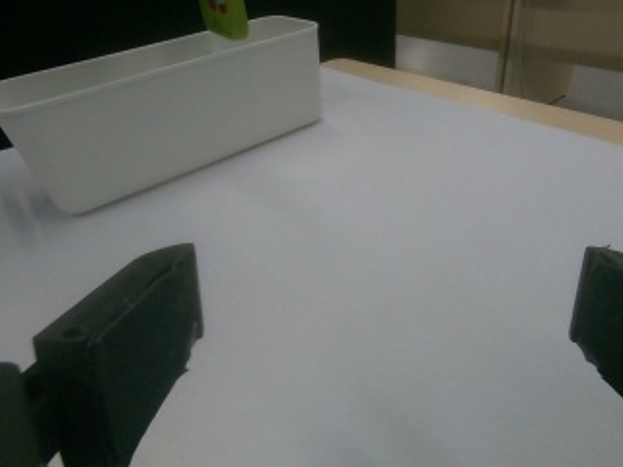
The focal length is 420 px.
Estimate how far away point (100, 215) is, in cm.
34.9
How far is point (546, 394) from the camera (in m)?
0.191
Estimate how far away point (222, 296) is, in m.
0.260
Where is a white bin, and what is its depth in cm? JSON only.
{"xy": [115, 121], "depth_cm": 32.7}
